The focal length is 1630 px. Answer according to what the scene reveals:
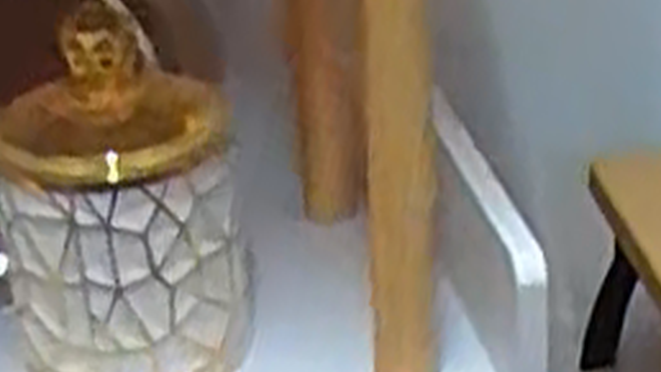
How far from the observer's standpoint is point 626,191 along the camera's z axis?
34.45 inches

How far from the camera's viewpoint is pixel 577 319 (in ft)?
3.411

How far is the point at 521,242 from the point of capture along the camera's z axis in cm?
65.3

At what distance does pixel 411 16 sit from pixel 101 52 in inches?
5.20

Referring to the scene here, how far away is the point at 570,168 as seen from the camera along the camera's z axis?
935 mm

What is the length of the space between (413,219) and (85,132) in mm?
146

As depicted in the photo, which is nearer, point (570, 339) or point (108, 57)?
point (108, 57)

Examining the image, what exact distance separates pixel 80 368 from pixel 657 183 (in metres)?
0.330

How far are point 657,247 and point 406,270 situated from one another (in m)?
0.171

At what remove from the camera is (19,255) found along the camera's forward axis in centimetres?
69.4

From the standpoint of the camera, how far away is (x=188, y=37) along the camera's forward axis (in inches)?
33.84

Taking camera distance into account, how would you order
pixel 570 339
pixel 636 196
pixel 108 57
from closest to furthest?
pixel 108 57 → pixel 636 196 → pixel 570 339

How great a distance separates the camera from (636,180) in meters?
0.874

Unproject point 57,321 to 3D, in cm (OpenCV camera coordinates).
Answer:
(-11.6, 5.8, 69.5)

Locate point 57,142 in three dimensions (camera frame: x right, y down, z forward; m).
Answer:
(-0.116, -0.018, 0.692)

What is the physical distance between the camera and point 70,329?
692mm

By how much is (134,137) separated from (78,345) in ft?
0.300

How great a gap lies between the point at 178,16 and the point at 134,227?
221mm

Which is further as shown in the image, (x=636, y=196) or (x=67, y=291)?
(x=636, y=196)

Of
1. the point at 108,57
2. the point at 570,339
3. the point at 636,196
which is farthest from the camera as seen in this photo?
the point at 570,339

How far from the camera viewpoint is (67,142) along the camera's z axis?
2.271ft

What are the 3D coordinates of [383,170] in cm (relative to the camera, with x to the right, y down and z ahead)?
(2.3, -0.7, 71.4)

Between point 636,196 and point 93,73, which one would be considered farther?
point 636,196
